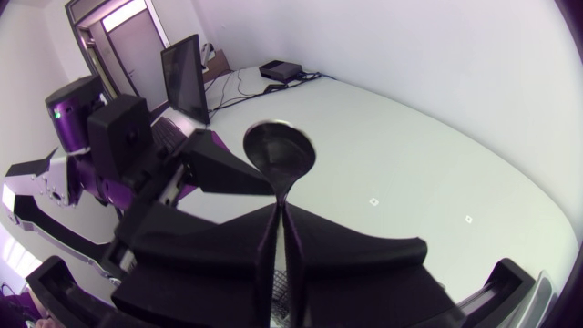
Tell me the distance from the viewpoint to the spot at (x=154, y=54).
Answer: about 3172 mm
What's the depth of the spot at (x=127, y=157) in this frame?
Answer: about 121 mm
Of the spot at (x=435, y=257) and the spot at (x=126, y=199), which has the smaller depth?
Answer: the spot at (x=126, y=199)
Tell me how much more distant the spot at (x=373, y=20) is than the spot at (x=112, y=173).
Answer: about 397 mm
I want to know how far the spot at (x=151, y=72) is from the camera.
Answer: about 3311 mm
